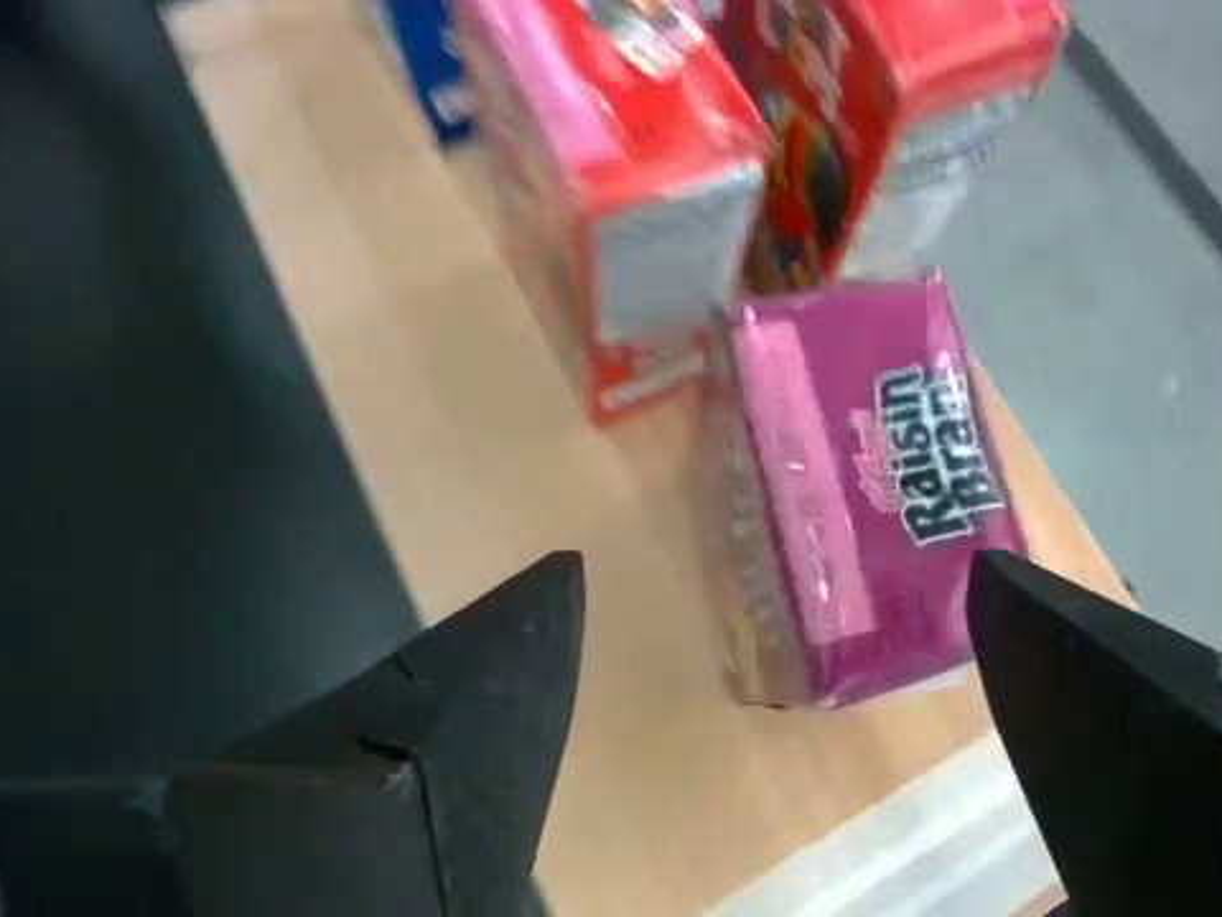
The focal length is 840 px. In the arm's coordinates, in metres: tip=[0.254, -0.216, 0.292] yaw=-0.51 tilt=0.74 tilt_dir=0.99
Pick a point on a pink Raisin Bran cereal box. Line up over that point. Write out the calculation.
Pink Raisin Bran cereal box: pixel (866, 500)
Going straight down, the gripper lands at: (780, 641)
Offset right in the picture ≈ 0.014 m
Offset up in the picture ≈ 0.023 m
Picture right, in the arm's axes = (cos(yaw), sin(yaw)) = (cos(-0.51), sin(-0.51)) = (0.873, -0.488)
Picture up, in the arm's axes = (-sin(yaw), cos(yaw)) = (0.488, 0.873)
Move = offset right × picture right + offset up × picture up = 0.014 × (0.873, -0.488) + 0.023 × (0.488, 0.873) = (0.023, 0.013) m
Target = tip + move = (0.254, -0.216) + (0.023, 0.013) = (0.277, -0.203) m
Distance to move = √(0.023² + 0.013²) = 0.026 m
Lined up already (within 0.02 m)? 0.026 ≥ 0.02, so no
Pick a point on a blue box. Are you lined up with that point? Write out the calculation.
Blue box: pixel (431, 49)
Going straight down, the gripper lands at: (780, 641)
Offset right in the picture ≈ -0.094 m
Offset up in the picture ≈ 0.180 m
Picture right, in the arm's axes = (cos(yaw), sin(yaw)) = (cos(-0.51), sin(-0.51)) = (0.873, -0.488)
Picture up, in the arm's axes = (-sin(yaw), cos(yaw)) = (0.488, 0.873)
Move = offset right × picture right + offset up × picture up = -0.094 × (0.873, -0.488) + 0.180 × (0.488, 0.873) = (0.006, 0.203) m
Target = tip + move = (0.254, -0.216) + (0.006, 0.203) = (0.260, -0.013) m
Distance to move = √(0.006² + 0.203²) = 0.203 m
Lined up (within 0.02 m)? 0.203 ≥ 0.02, so no
